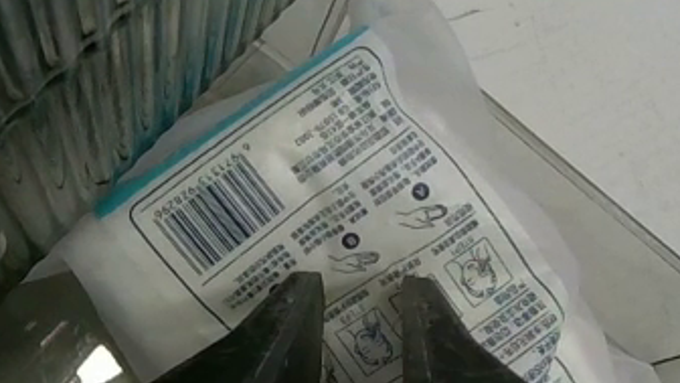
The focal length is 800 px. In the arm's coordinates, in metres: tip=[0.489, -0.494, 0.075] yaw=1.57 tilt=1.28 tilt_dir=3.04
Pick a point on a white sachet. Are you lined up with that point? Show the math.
White sachet: at (343, 177)
Spot straight below the gripper: (358, 293)
Gap right in the picture: about -0.007 m
Gap up in the picture: about 0.016 m
Picture right, in the arm's axes = (cos(yaw), sin(yaw)) = (cos(1.57), sin(1.57)) = (0.001, 1.000)
Picture up, in the arm's axes = (-sin(yaw), cos(yaw)) = (-1.000, 0.001)
Move = gap right * picture right + gap up * picture up = -0.007 * (0.001, 1.000) + 0.016 * (-1.000, 0.001) = (-0.016, -0.007) m
New position = tip + move = (0.489, -0.494) + (-0.016, -0.007) = (0.473, -0.501) m
Distance to move = sqrt((-0.016)^2 + (-0.007)^2) = 0.017 m
Lined up (within 0.02 m)? 0.017 < 0.02, so yes
